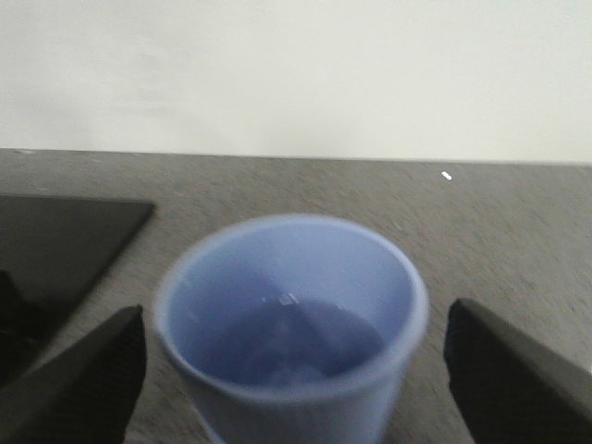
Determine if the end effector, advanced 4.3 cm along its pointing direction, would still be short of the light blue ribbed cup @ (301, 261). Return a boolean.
True
